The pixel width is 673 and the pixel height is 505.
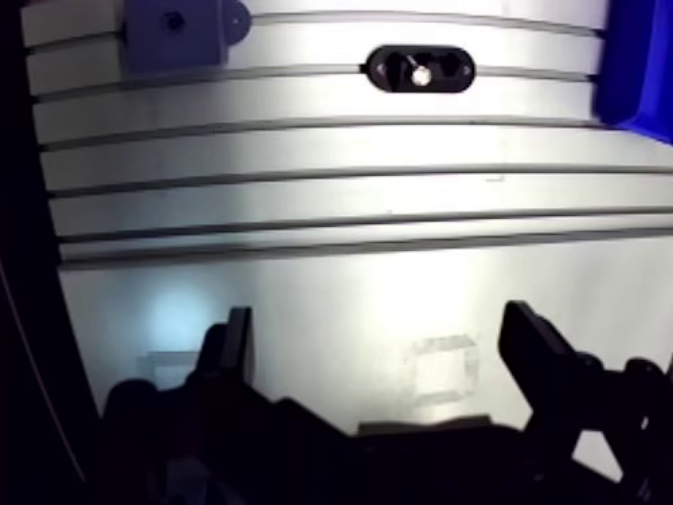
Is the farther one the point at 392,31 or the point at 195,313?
the point at 195,313

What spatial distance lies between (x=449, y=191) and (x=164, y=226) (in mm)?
288

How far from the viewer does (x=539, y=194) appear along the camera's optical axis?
52.6 cm

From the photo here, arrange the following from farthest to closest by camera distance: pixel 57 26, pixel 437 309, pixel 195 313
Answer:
pixel 437 309 > pixel 195 313 > pixel 57 26

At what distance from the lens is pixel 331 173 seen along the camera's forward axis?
49.8 centimetres

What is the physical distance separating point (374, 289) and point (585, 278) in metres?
0.260

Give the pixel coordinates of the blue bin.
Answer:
[656,62]

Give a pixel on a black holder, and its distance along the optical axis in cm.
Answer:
(394, 69), 44.6 cm

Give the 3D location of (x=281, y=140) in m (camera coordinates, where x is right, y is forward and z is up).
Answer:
(-0.051, 0.475, 0.105)

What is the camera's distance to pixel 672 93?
1.557ft

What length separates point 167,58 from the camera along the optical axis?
367 millimetres

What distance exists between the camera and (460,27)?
45.0 cm

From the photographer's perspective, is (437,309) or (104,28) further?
(437,309)

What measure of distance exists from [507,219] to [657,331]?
0.314 m

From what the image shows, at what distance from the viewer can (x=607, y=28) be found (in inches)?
18.05

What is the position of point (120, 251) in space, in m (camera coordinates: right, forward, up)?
(-0.222, 0.498, 0.001)

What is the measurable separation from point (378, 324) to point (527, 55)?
32.4 cm

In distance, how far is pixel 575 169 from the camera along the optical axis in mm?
526

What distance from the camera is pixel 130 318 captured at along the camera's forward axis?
51.4 centimetres
